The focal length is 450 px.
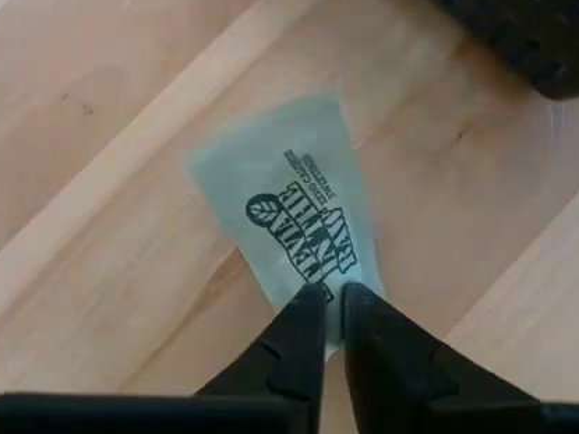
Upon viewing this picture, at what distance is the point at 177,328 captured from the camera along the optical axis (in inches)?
4.11

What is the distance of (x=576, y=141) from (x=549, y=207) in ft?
0.058

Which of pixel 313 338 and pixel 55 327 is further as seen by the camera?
pixel 55 327

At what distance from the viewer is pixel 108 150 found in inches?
4.24

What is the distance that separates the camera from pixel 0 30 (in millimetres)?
109

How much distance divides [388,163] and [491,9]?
0.039 m

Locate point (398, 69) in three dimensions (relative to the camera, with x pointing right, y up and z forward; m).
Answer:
(0.026, 0.036, 0.111)

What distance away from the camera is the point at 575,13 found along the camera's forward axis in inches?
3.26

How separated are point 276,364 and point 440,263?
57mm

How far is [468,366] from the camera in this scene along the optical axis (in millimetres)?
67

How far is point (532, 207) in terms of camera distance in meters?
0.109

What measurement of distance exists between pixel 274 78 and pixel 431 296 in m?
0.064

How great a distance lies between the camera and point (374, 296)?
96 millimetres

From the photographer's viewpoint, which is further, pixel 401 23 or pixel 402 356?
pixel 401 23

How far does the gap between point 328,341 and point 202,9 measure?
0.281ft

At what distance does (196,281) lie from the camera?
0.346ft

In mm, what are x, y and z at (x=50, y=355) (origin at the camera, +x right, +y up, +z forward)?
(-56, -32, 103)

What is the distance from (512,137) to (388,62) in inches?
1.38

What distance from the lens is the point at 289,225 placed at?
0.107 m

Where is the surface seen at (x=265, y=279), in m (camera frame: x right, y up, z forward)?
(-0.006, -0.015, 0.106)

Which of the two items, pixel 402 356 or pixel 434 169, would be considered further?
pixel 434 169
